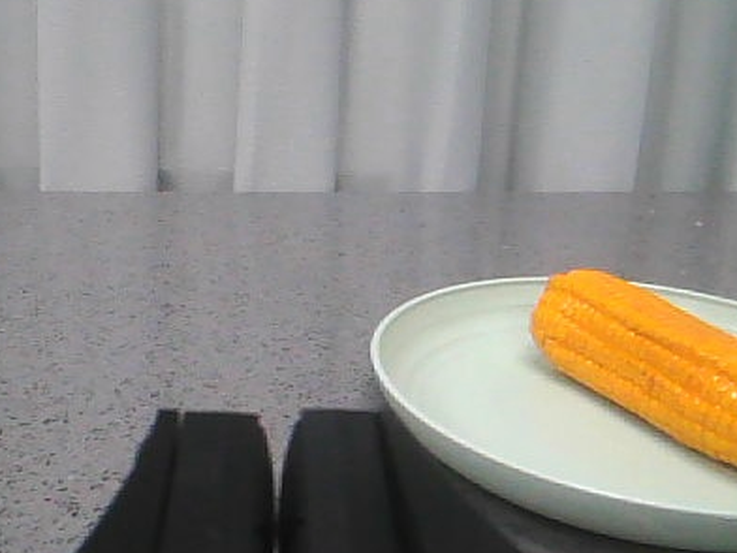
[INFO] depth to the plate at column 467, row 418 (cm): 36.3
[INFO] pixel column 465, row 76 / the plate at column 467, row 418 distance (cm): 40.6
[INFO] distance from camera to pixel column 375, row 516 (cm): 9.6
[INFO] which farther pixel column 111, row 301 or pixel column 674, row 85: pixel column 674, row 85
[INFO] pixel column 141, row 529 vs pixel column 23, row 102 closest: pixel column 141, row 529
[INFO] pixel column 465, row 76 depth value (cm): 71.0
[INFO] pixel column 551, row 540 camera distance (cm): 29.5
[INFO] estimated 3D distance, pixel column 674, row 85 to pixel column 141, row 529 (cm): 73.7
